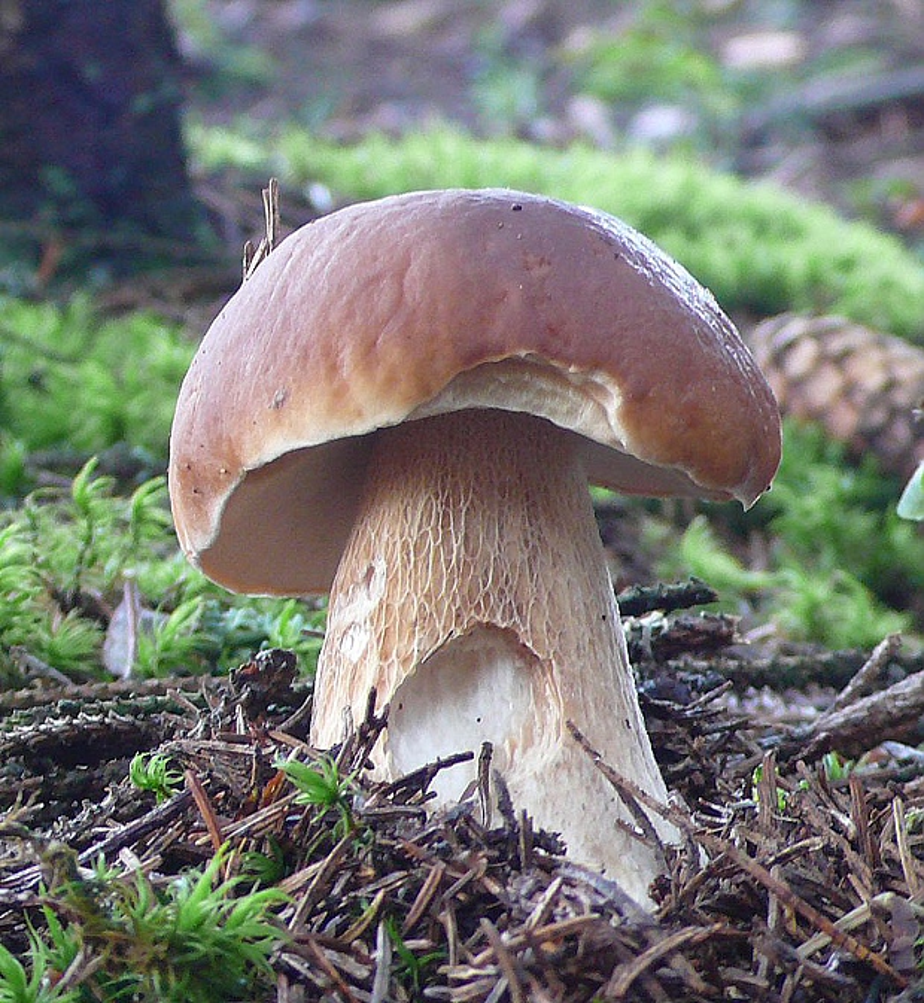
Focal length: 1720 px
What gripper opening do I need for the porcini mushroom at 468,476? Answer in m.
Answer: 0.113
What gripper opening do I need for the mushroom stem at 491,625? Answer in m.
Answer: 0.061
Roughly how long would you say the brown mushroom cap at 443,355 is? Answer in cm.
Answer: 10.0
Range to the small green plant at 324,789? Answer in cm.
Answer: 30.0
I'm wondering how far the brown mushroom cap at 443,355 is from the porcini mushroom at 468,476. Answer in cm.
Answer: 4.8
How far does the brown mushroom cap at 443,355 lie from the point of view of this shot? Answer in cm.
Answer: 29.3
